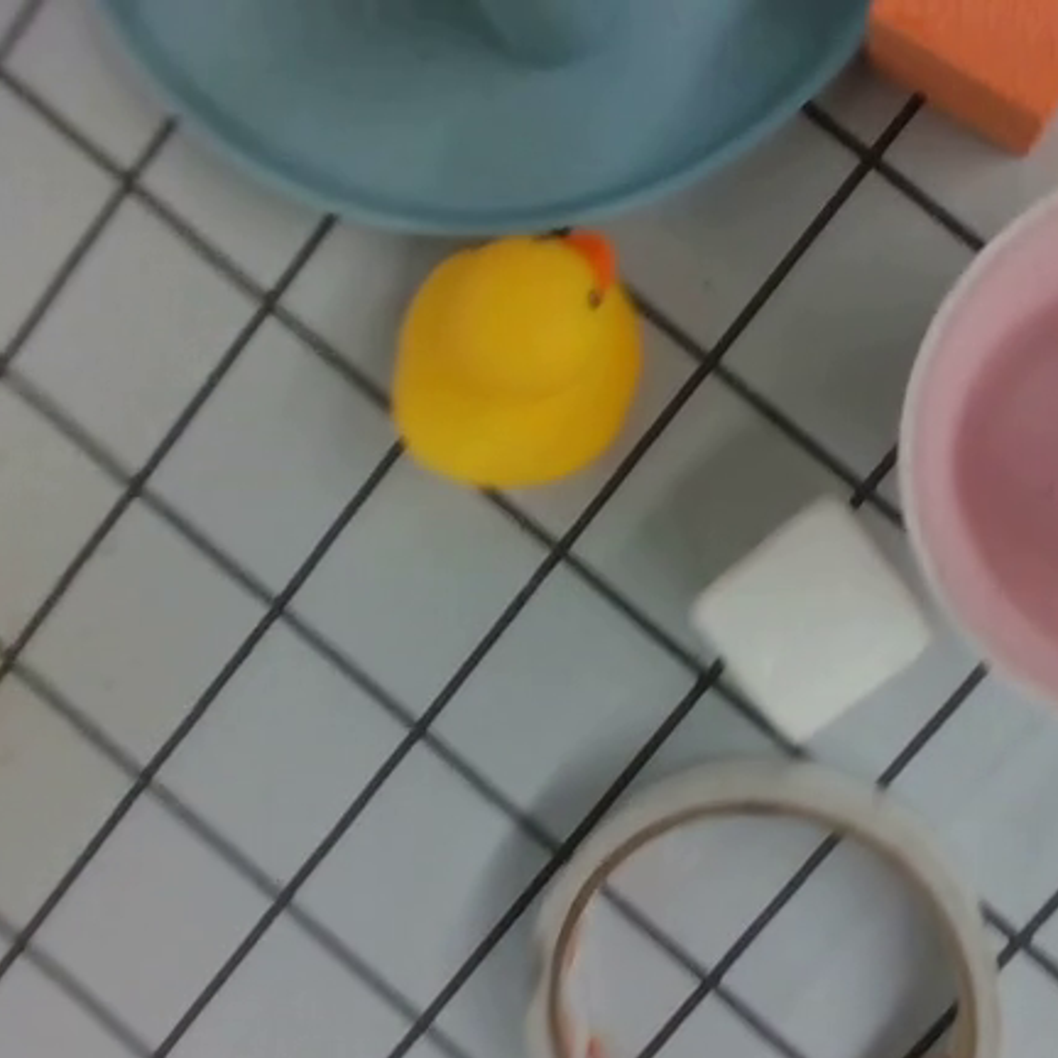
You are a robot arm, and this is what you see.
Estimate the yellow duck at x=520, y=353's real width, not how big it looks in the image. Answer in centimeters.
Around 4.7 cm, I'd say.
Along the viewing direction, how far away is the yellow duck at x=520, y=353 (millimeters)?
The yellow duck at x=520, y=353 sits about 263 mm away.
